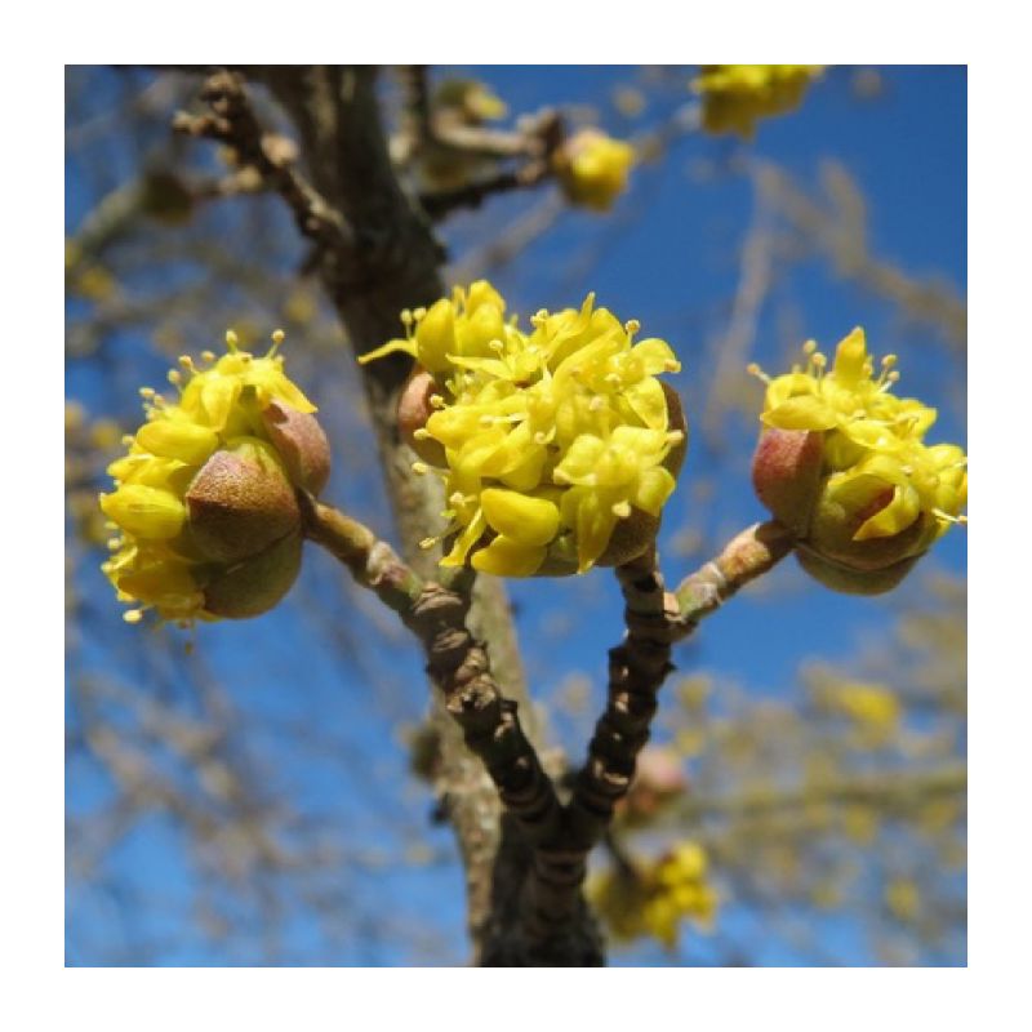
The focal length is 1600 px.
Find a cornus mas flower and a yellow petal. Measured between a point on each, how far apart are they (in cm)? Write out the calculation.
Cornus mas flower: at (541, 432), depth ≈ 8.5 cm
Yellow petal: at (145, 511), depth ≈ 9.0 cm
Offset in the image plane ≈ 2.3 cm
Depth offset = 9.0 - 8.5 = 0.5 cm
Straight-line distance = sqrt(offset in the image plane^2 + depth offset^2) = sqrt(2.3^2 + 0.5^2) = 2.4 cm
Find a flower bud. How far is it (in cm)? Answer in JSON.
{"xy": [214, 492], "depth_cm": 8.9}
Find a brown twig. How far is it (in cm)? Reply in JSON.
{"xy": [637, 701], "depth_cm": 9.5}
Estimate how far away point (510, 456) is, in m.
0.085
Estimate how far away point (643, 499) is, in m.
0.085
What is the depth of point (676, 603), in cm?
9.5
